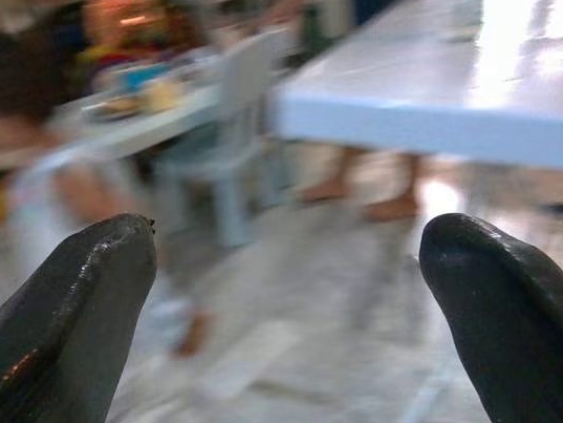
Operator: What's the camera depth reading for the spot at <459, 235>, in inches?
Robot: 4 inches
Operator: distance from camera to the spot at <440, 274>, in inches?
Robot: 4 inches
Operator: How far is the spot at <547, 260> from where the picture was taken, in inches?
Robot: 3 inches
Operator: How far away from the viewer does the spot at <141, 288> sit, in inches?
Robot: 4 inches
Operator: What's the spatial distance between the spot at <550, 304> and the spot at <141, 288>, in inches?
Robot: 3 inches
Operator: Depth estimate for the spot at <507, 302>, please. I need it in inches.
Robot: 3 inches
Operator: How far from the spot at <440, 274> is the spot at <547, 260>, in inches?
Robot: 1 inch
